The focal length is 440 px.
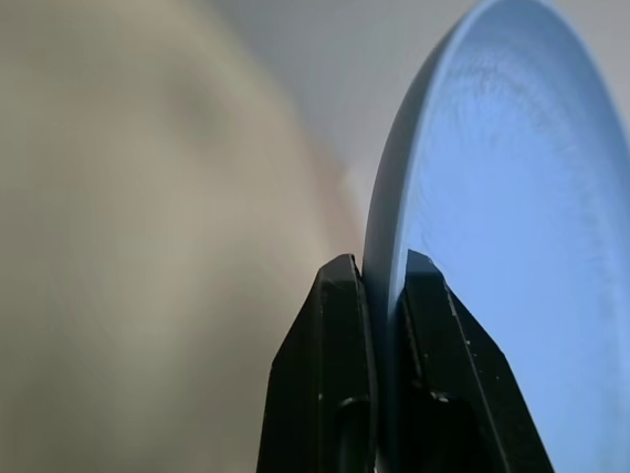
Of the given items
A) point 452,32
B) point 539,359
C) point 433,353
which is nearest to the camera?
point 433,353

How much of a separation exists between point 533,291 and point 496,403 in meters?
0.118

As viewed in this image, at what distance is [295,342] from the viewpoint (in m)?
0.068

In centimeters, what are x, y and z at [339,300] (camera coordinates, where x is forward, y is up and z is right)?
(7.1, -1.0, 0.4)

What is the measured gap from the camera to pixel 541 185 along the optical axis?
0.564 feet

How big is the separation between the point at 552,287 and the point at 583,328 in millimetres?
27

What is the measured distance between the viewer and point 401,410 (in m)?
0.066

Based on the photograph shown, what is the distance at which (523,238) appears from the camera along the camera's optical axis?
0.529 ft

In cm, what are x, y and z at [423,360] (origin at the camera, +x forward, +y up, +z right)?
(6.3, -1.8, 1.6)

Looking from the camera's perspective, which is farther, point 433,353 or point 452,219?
point 452,219

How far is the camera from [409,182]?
0.077 metres

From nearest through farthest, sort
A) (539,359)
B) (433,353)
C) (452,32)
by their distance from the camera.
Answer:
1. (433,353)
2. (452,32)
3. (539,359)

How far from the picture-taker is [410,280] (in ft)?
0.242

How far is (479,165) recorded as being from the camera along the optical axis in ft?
0.471

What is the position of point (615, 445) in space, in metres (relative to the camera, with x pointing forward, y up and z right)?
(0.167, -0.083, 0.118)

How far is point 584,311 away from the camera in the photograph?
0.184 m

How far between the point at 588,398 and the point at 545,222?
2.86 inches

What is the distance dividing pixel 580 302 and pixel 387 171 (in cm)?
14.6

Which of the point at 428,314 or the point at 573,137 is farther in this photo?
the point at 573,137

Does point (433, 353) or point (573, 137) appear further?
point (573, 137)

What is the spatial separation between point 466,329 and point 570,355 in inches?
5.34

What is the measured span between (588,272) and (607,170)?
1.83 inches

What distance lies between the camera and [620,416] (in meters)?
0.174
